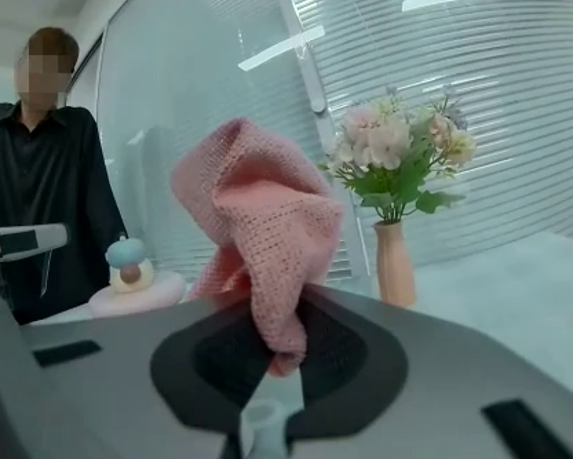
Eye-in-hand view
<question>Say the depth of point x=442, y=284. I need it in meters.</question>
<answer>0.31 meters.</answer>
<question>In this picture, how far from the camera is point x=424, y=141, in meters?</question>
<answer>0.19 meters.</answer>
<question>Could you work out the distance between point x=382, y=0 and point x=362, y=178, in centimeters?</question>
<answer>49 centimeters.</answer>
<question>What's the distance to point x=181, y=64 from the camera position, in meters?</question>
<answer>0.52 meters.</answer>
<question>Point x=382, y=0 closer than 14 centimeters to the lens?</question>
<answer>No.</answer>
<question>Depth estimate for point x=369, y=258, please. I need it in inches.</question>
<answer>18 inches.</answer>
